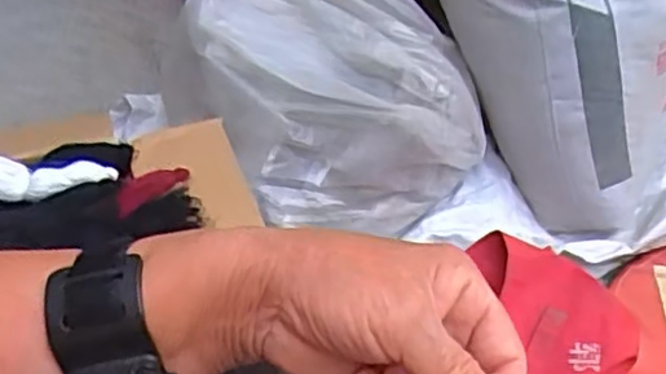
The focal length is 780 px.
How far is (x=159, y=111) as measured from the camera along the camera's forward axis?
1.14 meters

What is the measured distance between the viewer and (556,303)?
865 millimetres

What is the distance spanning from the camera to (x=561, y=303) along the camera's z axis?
0.87m

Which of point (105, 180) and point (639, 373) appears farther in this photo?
point (639, 373)

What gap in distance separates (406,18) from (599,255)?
376 millimetres

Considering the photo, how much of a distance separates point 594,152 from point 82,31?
2.648ft

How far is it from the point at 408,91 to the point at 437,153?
0.256 feet

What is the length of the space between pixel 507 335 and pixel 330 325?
7.3 centimetres

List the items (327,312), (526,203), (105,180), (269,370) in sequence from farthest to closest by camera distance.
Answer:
(526,203) → (105,180) → (269,370) → (327,312)

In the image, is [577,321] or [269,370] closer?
[269,370]

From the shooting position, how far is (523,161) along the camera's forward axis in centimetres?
97.4

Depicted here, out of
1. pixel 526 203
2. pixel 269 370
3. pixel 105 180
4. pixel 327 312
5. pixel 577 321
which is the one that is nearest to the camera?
pixel 327 312

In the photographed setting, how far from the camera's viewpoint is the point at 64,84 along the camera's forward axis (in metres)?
1.19

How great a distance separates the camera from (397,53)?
2.914 ft

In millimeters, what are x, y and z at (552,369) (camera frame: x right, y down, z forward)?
(237, 196, 824)

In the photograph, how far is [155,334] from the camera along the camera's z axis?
12.50 inches

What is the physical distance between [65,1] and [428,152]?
75.0 cm

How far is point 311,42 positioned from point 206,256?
603 millimetres

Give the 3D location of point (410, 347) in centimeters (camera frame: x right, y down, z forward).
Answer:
(2.8, 5.9, 28.4)

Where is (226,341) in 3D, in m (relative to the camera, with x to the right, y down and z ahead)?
(-0.042, 0.061, 0.316)

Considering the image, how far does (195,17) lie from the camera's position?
2.863ft

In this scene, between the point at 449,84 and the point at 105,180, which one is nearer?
the point at 105,180

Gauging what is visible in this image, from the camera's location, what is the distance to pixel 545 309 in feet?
2.82
